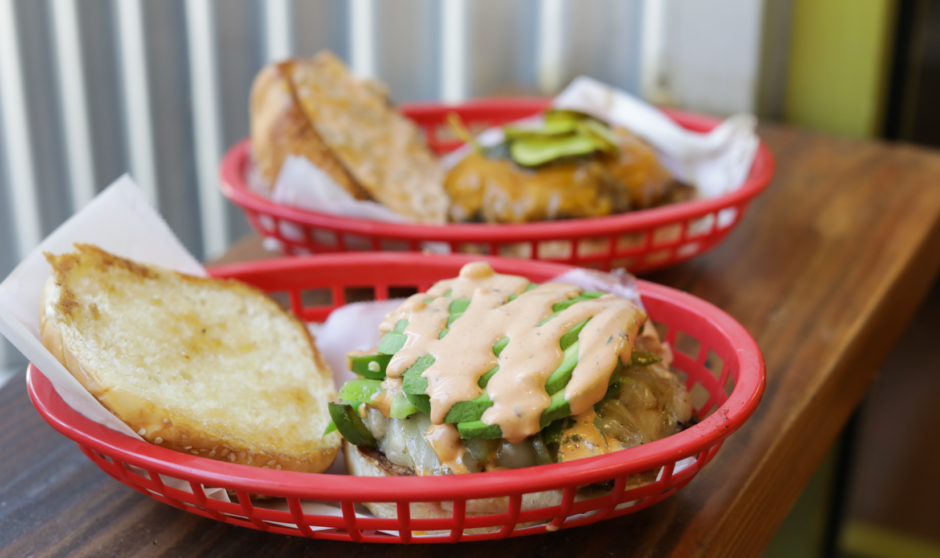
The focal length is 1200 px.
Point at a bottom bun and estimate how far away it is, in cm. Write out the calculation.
Location: (473, 507)
Opposite edges: (346, 468), (650, 482)
Apparent size = √((650 - 346)² + (482 - 468)²) = 304 px
Physical size ≈ 9.5 cm
Depth = focal length · physical size / apparent size = 1200 · 9.5 / 304 = 37.5 cm
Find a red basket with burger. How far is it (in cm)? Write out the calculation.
Location: (389, 381)
Opposite edges: (28, 375), (756, 403)
Apparent size = √((756 - 28)² + (403 - 375)²) = 729 px
Physical size ≈ 23.7 cm
Depth = focal length · physical size / apparent size = 1200 · 23.7 / 729 = 39.0 cm
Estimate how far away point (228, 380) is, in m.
0.430
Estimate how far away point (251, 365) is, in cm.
44.5
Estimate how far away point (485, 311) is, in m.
0.405
